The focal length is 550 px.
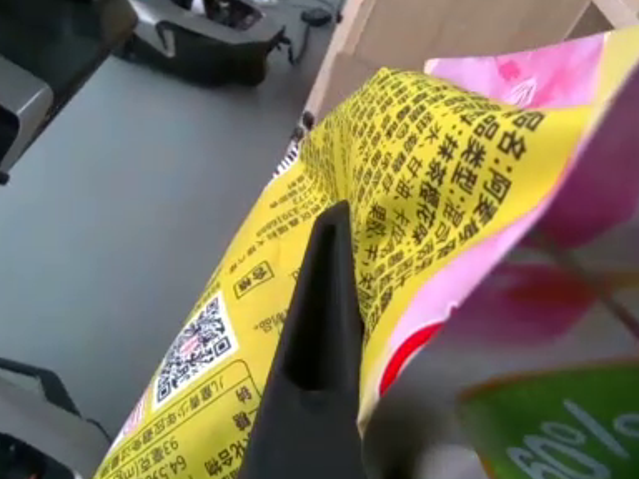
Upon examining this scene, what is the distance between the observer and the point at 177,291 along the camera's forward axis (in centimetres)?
137.8

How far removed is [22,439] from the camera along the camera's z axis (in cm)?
84.3

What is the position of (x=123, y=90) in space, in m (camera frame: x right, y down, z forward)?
(-0.678, -0.514, 1.886)

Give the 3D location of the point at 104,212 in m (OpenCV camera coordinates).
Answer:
(-0.587, -0.074, 1.473)

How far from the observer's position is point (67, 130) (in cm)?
163.1

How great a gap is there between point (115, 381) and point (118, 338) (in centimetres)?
11.1

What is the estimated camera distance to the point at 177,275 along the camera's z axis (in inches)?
55.77

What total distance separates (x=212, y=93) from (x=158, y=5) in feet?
1.157

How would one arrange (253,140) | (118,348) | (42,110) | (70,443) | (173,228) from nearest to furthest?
1. (42,110)
2. (70,443)
3. (118,348)
4. (173,228)
5. (253,140)

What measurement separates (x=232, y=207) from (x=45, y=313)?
647mm

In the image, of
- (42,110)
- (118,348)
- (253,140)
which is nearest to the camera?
(42,110)

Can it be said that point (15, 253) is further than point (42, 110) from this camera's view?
Yes

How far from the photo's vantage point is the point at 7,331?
44.95 inches

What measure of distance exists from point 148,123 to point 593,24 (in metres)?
1.394

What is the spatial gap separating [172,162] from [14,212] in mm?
509

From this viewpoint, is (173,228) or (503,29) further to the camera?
(173,228)

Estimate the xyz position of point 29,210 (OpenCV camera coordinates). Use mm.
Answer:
(-739, -73, 1374)

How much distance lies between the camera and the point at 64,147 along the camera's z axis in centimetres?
157.8

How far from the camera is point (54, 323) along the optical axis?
3.930 ft

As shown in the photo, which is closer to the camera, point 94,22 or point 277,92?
point 94,22

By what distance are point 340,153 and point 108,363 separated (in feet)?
3.924

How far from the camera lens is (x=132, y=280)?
1354 mm

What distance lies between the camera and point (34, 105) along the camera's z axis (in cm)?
42.4
